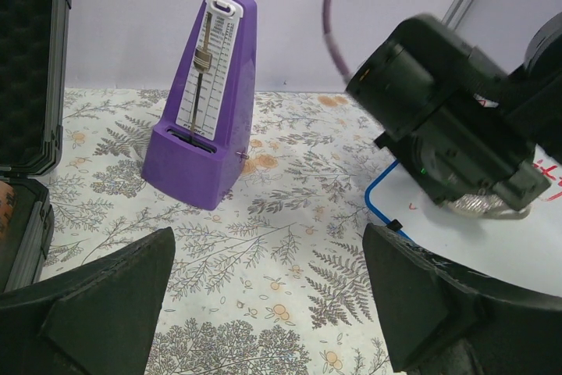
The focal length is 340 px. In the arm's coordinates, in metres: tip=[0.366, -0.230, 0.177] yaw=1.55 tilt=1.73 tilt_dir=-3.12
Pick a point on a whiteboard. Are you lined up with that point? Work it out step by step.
Whiteboard: pixel (537, 251)
Spot straight below the gripper: (208, 373)
Error right in the picture ~ 0.325 m
Error up in the picture ~ 0.129 m
Picture right, in the arm's axes = (cos(yaw), sin(yaw)) = (cos(1.55), sin(1.55)) = (0.021, 1.000)
Picture up, in the arm's axes = (-sin(yaw), cos(yaw)) = (-1.000, 0.021)
Move = error right * picture right + error up * picture up = 0.325 * (0.021, 1.000) + 0.129 * (-1.000, 0.021) = (-0.122, 0.328) m
Target = tip + move = (0.366, -0.230) + (-0.122, 0.328) = (0.244, 0.098) m
Length of the move = sqrt((-0.122)**2 + 0.328**2) = 0.350 m
Lined up (within 0.02 m)? 0.350 >= 0.02, so no
